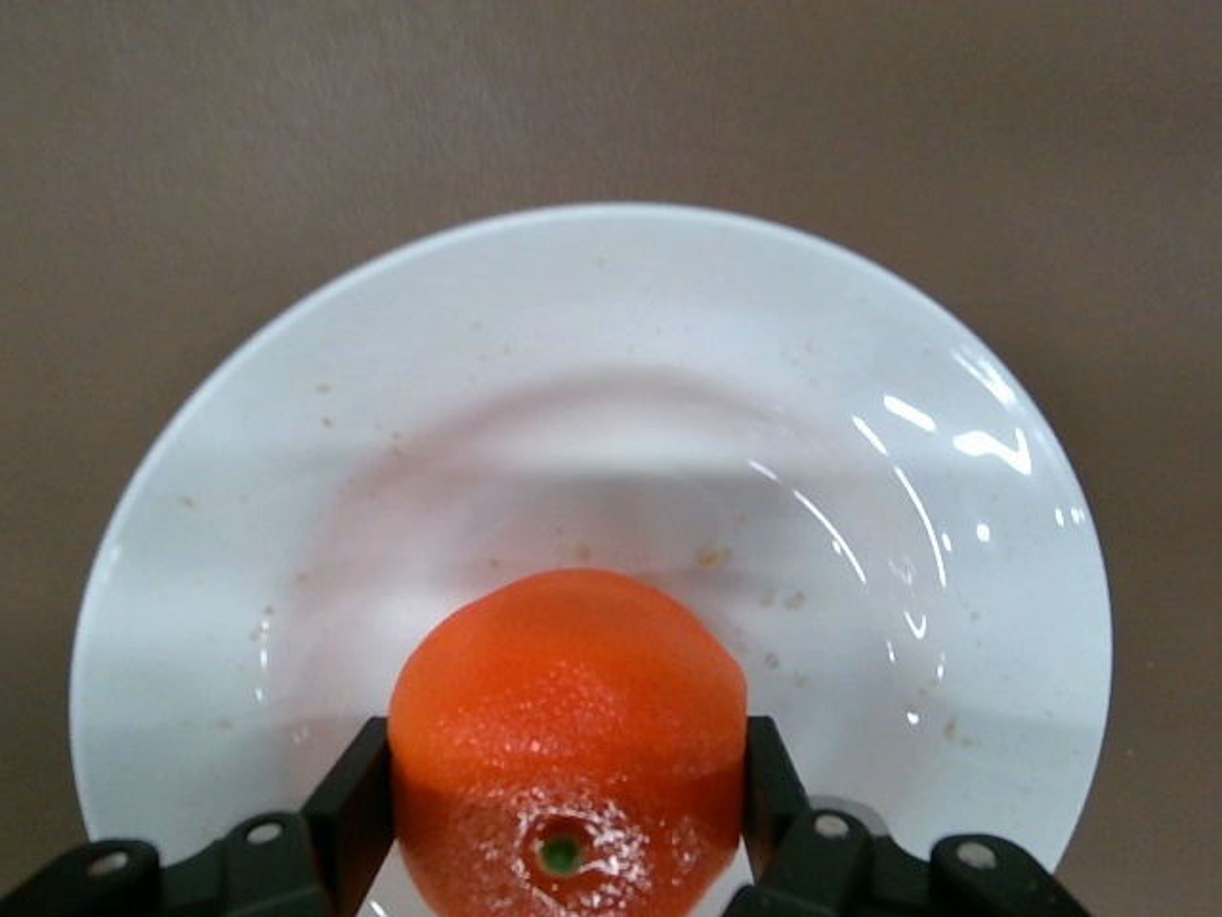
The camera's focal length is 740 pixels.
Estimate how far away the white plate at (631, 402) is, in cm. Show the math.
Actual size ≈ 19.8 cm
Opposite edges: (105, 532), (1096, 538)
Size in pixels = √((1096 − 105)² + (538 − 532)²) = 991 px
Depth = focal length × actual size ÷ size in pixels = 740 × 19.8 ÷ 991 = 14.8 cm
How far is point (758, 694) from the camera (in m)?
0.19
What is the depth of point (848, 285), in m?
0.14
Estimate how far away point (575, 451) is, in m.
0.17
